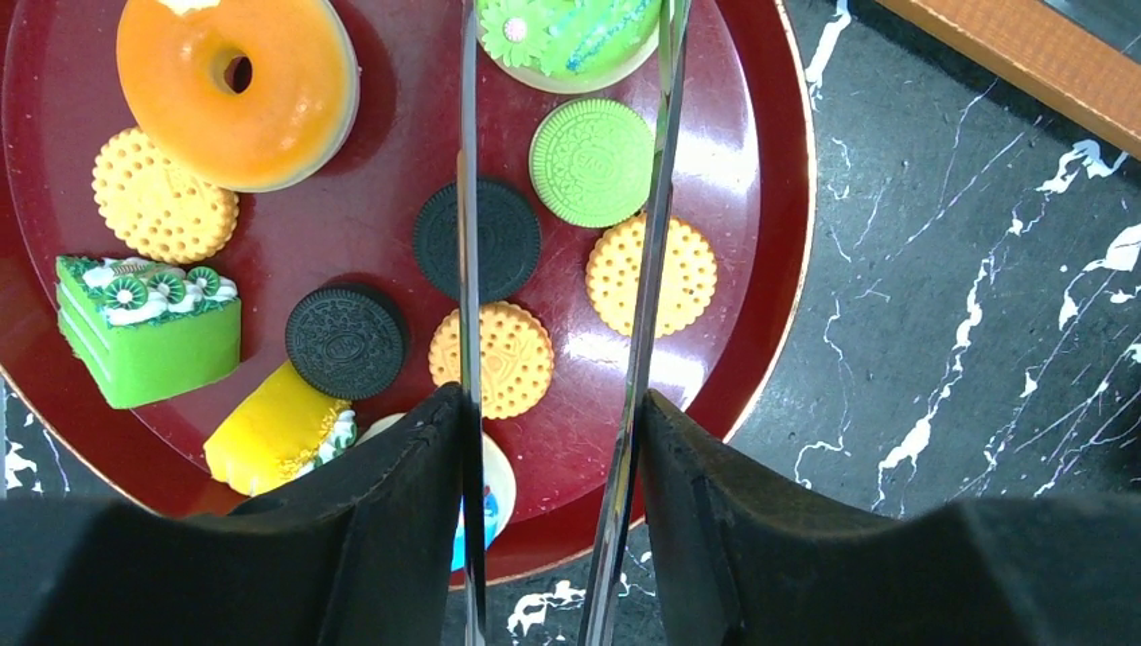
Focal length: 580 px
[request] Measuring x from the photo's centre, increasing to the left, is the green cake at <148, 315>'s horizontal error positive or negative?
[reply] positive
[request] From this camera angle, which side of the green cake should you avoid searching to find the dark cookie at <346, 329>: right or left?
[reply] left
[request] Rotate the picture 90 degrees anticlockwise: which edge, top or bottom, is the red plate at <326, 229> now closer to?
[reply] bottom
